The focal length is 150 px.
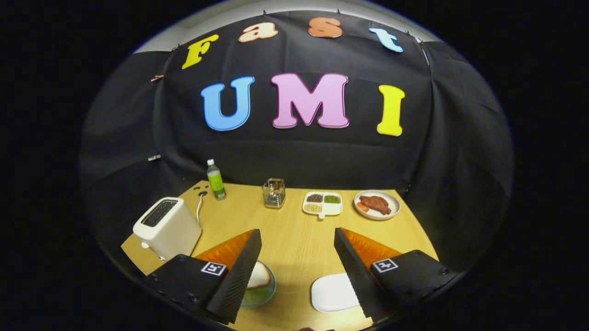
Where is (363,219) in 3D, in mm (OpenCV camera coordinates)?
(237, 205, 494)

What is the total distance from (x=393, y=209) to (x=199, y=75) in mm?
1331

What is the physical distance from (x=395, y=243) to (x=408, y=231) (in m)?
0.09

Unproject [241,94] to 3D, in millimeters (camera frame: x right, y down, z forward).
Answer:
(-299, -453, 644)

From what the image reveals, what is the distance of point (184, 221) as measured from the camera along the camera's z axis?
0.34m

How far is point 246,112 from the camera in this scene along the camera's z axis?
0.68m

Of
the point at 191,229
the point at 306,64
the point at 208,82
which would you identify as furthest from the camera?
the point at 208,82

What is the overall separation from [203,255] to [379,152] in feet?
2.64

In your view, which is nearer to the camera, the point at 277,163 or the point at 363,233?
the point at 363,233

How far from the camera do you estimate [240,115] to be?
0.69 meters

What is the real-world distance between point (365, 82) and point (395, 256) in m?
0.79

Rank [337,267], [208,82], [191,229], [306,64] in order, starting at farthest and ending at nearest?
1. [208,82]
2. [306,64]
3. [191,229]
4. [337,267]

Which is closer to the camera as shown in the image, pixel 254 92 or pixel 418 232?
pixel 418 232

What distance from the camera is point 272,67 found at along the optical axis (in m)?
0.57

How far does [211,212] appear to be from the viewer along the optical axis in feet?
1.83

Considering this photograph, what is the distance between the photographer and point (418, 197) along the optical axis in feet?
2.29

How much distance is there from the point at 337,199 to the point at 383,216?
0.686ft

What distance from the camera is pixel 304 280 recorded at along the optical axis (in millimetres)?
283

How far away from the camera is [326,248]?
15.26 inches

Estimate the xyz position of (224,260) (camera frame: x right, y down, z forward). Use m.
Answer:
(-0.053, 0.073, 0.079)

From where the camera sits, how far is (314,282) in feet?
0.87

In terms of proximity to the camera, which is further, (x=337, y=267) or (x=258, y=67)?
(x=258, y=67)

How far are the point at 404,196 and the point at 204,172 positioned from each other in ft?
4.38
